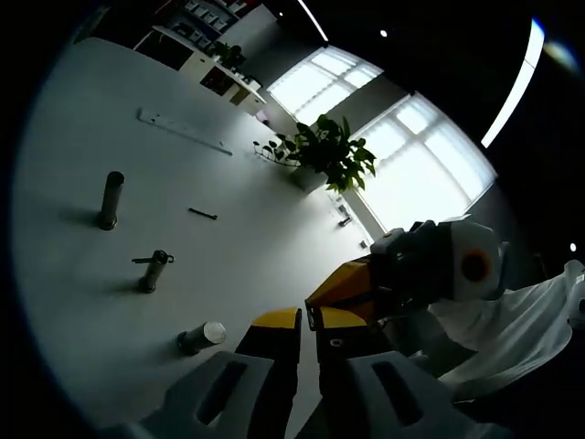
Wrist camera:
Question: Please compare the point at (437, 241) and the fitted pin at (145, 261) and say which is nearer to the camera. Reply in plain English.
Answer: The closer one is the fitted pin at (145, 261).

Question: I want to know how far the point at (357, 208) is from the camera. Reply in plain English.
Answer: Depth: 2.39 m.

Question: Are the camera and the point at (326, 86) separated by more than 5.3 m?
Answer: Nope

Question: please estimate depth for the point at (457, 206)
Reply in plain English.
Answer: Maybe 1.87 m.

